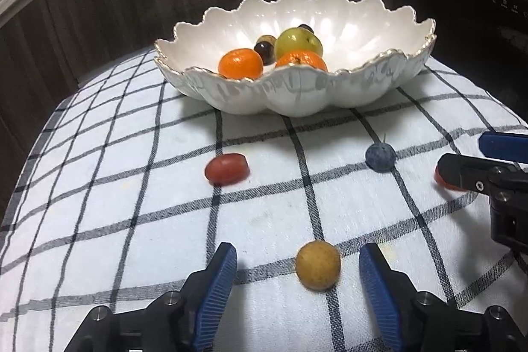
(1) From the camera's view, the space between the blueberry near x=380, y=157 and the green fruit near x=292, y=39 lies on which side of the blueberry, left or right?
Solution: left
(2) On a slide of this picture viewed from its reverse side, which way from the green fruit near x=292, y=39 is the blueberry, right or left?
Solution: left
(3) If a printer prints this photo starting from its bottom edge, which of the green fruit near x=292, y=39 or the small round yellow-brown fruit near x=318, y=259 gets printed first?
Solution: the small round yellow-brown fruit
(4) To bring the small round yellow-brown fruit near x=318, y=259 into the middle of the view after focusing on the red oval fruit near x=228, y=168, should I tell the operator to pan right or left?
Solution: right
